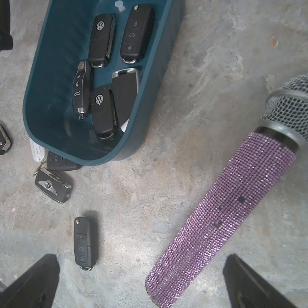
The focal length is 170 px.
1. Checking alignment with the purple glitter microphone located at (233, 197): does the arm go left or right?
right
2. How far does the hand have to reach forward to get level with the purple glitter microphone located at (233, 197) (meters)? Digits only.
0.061
